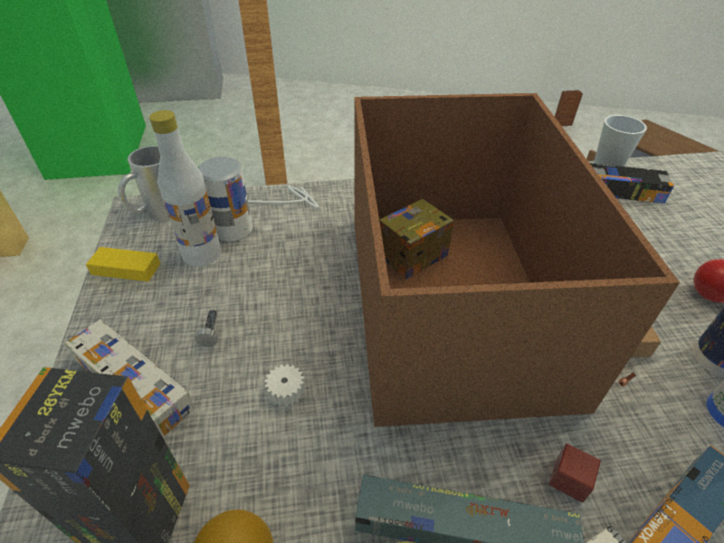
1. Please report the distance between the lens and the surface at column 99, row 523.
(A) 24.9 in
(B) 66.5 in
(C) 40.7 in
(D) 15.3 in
D
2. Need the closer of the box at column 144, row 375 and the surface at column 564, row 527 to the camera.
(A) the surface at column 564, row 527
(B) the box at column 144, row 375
A
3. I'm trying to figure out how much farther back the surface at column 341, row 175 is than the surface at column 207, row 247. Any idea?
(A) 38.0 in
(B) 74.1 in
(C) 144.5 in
B
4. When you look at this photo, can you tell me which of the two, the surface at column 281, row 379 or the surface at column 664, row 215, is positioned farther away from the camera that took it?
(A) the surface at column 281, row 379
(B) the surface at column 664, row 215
B
